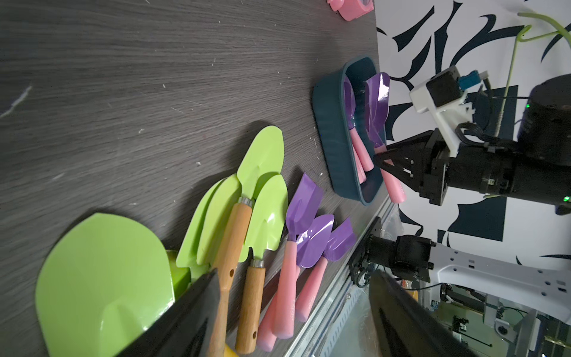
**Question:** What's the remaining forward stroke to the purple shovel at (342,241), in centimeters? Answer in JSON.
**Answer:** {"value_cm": 24.0}

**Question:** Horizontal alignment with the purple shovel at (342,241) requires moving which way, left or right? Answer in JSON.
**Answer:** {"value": "right"}

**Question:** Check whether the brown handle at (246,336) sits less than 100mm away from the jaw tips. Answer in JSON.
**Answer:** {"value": false}

